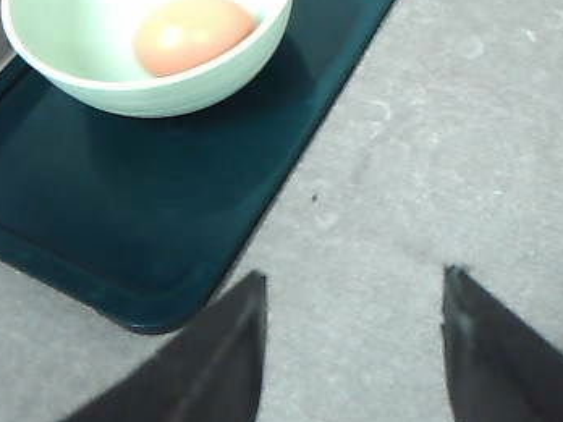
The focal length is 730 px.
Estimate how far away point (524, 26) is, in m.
0.39
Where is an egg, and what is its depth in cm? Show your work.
Position in the image: (188, 31)
Endpoints: (136, 57), (241, 5)
Apparent span = sqrt((241 - 136)**2 + (57 - 5)**2) = 117 px
Physical span ~ 5.7 cm
Depth = focal length * physical span / apparent span = 730 * 5.7 / 117 = 35.6 cm
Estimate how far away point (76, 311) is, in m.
0.31
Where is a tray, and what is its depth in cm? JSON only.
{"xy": [128, 212], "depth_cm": 33.4}
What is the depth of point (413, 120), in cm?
36.0
